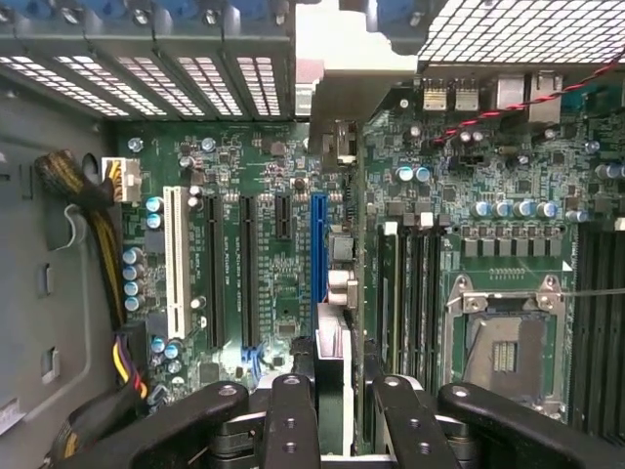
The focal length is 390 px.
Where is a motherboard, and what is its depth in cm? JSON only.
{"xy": [474, 214], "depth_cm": 22.7}
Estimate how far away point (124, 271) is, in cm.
21.7
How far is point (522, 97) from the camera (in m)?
0.199
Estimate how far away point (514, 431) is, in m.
0.086
